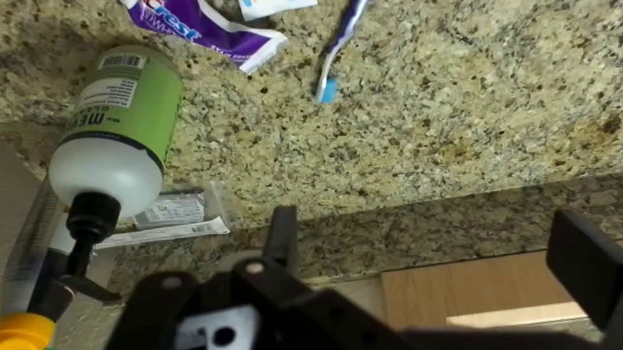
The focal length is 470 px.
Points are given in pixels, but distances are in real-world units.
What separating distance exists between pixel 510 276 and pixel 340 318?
43.5cm

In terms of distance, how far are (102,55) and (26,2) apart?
5.8 centimetres

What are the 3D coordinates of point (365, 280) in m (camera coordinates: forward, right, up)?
(0.506, 0.059, -0.115)

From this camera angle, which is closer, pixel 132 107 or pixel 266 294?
pixel 266 294

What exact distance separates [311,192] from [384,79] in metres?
0.17

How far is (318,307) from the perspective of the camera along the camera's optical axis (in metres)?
0.09

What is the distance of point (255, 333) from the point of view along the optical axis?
0.11m

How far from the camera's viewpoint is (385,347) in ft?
0.27

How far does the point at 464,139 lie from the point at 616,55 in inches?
5.62

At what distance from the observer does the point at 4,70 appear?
387mm

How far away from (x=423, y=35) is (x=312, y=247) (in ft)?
0.89

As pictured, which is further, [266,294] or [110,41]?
[110,41]

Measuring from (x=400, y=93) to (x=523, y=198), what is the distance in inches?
8.26

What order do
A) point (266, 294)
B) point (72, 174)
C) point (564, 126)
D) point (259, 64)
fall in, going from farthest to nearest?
point (564, 126) → point (259, 64) → point (72, 174) → point (266, 294)

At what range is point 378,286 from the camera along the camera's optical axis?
50.3 cm

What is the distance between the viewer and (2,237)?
716 mm

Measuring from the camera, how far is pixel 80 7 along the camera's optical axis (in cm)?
34.3

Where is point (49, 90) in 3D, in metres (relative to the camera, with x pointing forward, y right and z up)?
(0.402, -0.217, 0.071)

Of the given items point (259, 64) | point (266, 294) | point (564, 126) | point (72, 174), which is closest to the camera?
point (266, 294)

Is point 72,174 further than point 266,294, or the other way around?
point 72,174

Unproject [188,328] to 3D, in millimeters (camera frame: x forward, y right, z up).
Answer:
(103, -26, -33)

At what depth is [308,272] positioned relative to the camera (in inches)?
20.35

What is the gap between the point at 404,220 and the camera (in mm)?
521
